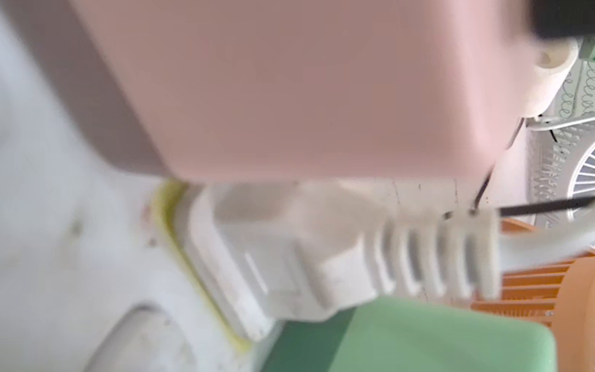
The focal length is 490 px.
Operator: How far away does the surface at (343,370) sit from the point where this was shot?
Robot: 8.0 centimeters
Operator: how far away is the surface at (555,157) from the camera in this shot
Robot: 47.7 centimeters
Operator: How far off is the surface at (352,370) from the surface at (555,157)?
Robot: 46.7 centimeters
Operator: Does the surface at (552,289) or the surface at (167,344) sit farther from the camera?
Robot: the surface at (552,289)
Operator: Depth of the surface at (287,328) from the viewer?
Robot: 8.8 centimeters
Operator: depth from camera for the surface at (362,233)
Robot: 6.6 centimeters
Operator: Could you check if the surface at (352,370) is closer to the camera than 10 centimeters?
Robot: yes
